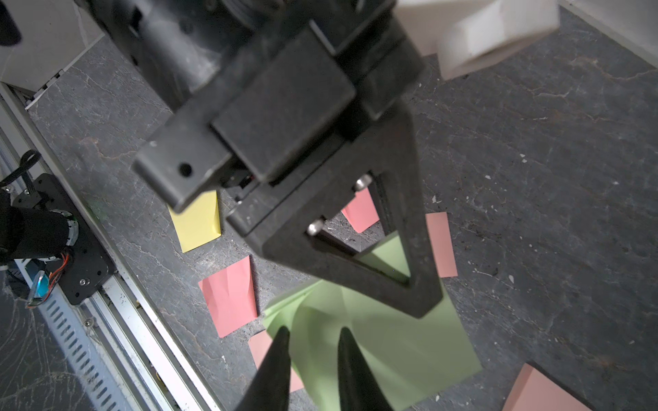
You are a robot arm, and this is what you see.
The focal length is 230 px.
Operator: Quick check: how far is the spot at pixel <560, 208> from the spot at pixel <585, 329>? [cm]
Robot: It comes to 13.6 cm.
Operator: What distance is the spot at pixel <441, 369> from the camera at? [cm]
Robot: Roughly 10.8 cm.
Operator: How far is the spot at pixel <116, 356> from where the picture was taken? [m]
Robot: The camera is 0.312 m from the spot at pixel <116, 356>.
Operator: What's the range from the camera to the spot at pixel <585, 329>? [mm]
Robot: Looks like 272 mm.
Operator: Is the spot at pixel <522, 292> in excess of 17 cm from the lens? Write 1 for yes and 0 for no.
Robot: 1
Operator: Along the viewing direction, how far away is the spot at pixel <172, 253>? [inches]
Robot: About 13.0 in.
